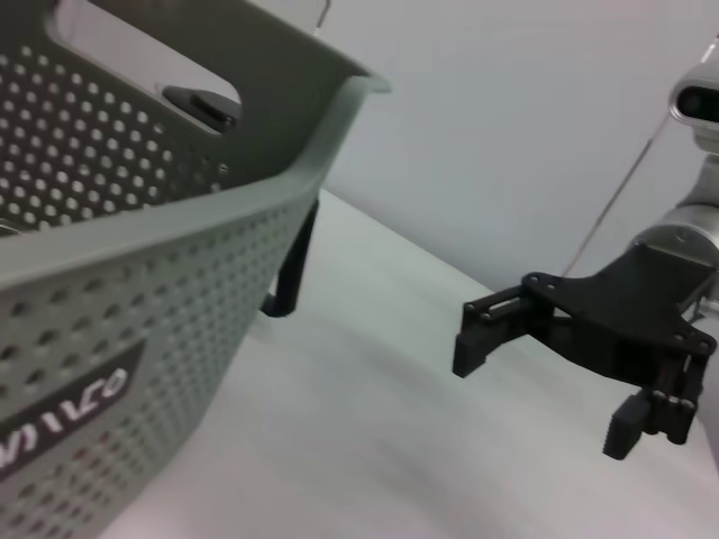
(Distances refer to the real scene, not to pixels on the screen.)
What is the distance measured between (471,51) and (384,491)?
0.537 metres

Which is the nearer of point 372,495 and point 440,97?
point 372,495

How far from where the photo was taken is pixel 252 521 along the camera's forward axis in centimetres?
30.5

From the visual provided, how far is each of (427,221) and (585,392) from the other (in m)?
0.277

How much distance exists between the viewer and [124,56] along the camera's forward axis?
80.1 cm

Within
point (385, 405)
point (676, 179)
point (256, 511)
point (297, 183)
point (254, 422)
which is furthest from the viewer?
point (676, 179)

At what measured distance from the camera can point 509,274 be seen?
2.610 feet

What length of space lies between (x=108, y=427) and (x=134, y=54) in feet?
2.292

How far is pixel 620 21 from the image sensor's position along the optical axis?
2.305ft

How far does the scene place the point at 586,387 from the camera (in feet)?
2.093

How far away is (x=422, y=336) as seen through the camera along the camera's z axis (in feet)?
1.866

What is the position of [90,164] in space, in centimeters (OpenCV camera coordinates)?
(-13.4, -5.6, 35.5)

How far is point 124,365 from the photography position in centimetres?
18.2

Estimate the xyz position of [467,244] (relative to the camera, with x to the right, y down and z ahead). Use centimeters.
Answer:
(13.6, -3.4, 80.1)

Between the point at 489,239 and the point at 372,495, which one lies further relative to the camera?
the point at 489,239

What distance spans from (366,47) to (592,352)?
562mm

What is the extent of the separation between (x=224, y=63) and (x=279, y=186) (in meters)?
0.137

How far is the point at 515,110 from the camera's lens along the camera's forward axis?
75.1 centimetres

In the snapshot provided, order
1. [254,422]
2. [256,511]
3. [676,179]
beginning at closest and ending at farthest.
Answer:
[256,511], [254,422], [676,179]

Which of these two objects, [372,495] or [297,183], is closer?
[297,183]

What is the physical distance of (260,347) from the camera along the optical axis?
0.435 meters

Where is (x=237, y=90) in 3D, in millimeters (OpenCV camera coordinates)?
(-54, -86, 323)

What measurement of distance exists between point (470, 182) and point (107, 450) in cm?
63.5
